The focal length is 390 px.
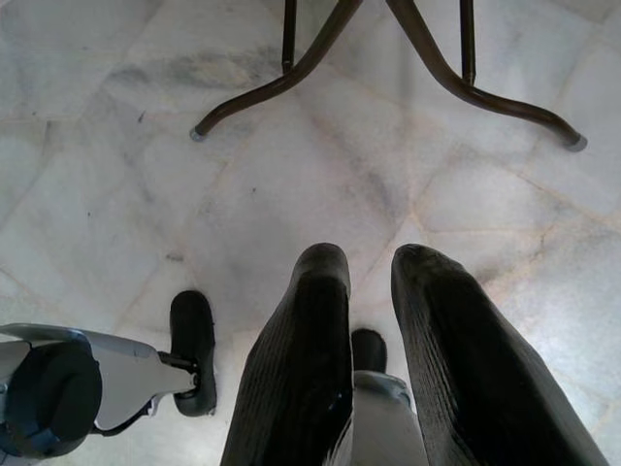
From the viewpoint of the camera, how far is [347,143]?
677mm

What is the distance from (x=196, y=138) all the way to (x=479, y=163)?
19.47 inches

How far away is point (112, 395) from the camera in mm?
370

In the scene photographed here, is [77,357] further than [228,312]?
No

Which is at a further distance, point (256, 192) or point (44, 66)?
point (44, 66)

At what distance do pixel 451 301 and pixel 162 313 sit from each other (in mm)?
679

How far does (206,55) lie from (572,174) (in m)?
0.68

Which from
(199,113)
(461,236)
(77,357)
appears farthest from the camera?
(199,113)

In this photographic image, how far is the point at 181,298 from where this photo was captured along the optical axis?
65.9cm

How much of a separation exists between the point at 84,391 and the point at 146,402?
12.8 cm

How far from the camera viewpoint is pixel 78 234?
71.8cm

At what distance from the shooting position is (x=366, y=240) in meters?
0.65

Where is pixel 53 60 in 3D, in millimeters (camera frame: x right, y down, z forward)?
(-529, -352, 810)

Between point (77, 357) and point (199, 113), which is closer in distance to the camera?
point (77, 357)

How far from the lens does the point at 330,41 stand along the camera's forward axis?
0.45 m

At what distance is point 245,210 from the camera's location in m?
0.68

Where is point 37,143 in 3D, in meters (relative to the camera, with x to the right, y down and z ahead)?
(-0.533, -0.172, 0.766)

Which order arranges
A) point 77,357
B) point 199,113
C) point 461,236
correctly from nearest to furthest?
point 77,357
point 461,236
point 199,113

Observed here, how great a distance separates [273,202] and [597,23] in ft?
2.04

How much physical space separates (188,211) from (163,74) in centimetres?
28.1

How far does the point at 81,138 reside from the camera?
754 millimetres

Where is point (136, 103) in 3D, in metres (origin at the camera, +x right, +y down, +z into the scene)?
(-0.333, -0.245, 0.751)

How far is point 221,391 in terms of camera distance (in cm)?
64.5
